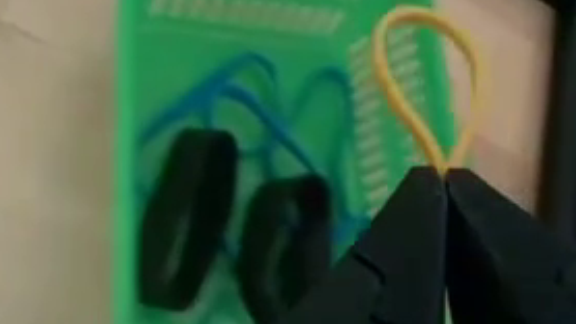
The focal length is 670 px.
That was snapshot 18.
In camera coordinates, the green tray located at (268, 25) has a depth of 27 centimeters.
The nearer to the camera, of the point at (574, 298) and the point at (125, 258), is the point at (574, 298).
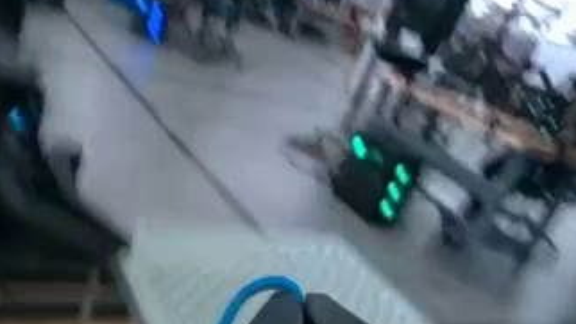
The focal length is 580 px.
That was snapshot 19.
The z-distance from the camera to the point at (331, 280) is 46 centimeters.
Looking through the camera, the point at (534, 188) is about 335 centimeters away.
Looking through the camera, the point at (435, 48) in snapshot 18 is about 24 centimeters away.
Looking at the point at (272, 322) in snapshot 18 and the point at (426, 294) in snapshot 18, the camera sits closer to the point at (426, 294) in snapshot 18.
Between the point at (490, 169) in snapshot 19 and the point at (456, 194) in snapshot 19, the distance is 34 centimeters.
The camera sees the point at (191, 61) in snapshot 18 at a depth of 26 centimeters.
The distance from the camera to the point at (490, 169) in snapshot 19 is 344 centimeters.
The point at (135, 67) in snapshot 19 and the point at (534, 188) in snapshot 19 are 324 centimeters apart.
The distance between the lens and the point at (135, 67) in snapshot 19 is 493 centimeters.
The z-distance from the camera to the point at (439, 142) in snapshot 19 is 374 centimeters.
